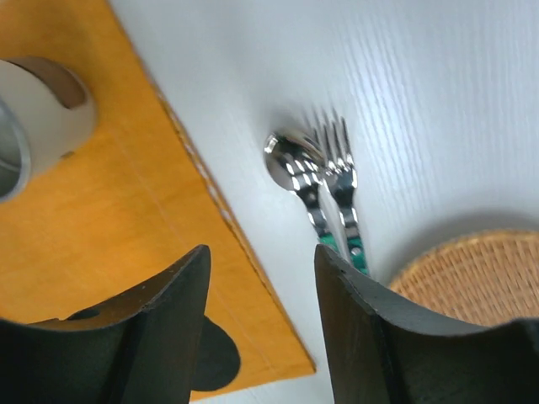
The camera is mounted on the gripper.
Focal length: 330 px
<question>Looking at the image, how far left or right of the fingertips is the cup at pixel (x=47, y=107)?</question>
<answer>124 millimetres left</answer>
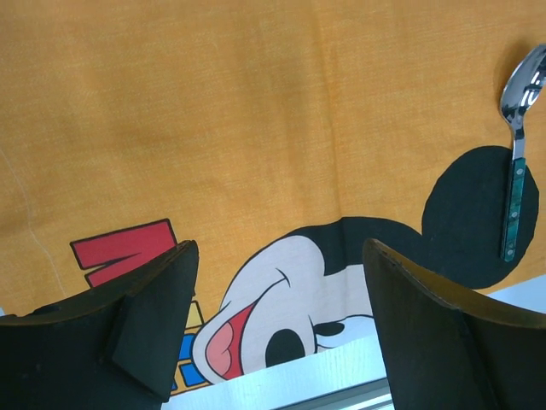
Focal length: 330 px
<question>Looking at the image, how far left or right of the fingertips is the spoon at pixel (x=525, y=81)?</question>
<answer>202 millimetres right</answer>
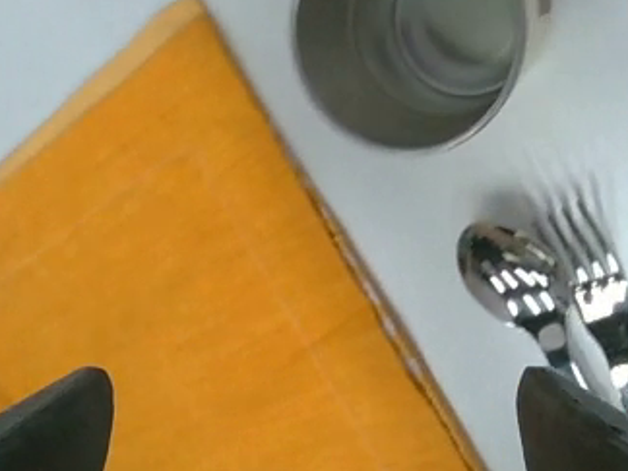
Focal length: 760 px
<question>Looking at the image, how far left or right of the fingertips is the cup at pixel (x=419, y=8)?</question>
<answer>40 millimetres right</answer>
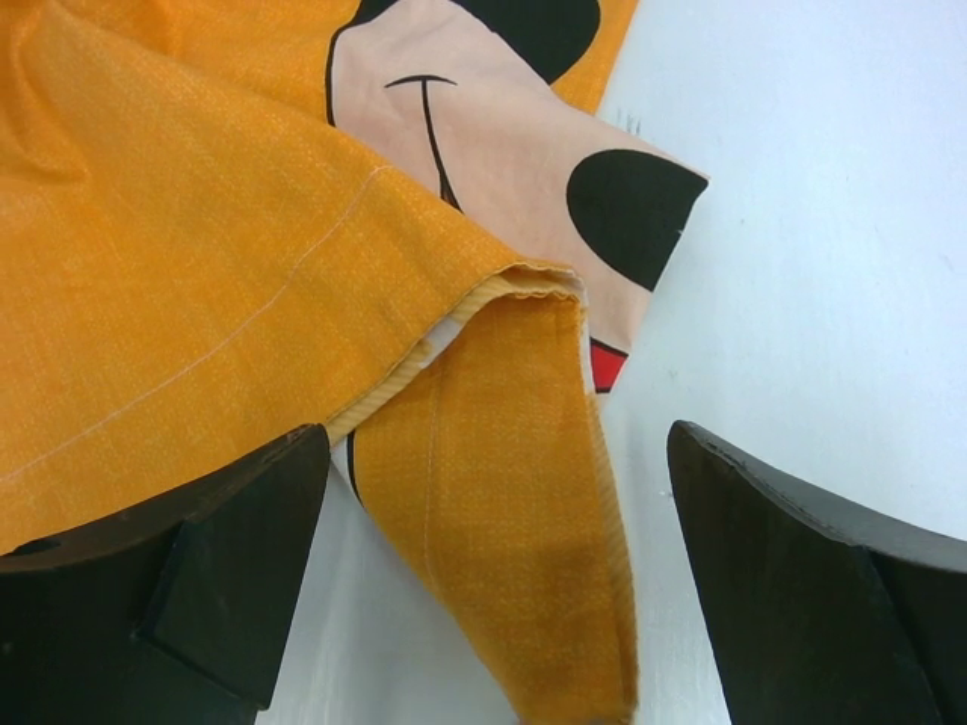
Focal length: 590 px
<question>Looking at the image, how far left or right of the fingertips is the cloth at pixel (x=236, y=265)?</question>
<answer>86 millimetres left</answer>
